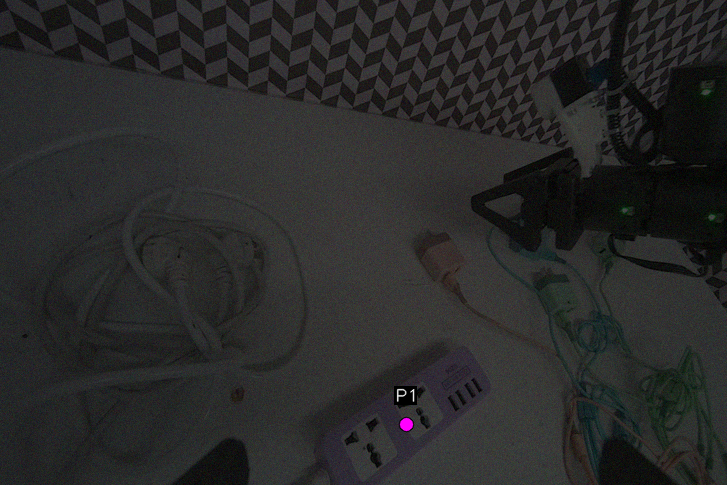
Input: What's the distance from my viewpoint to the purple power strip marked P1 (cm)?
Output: 30
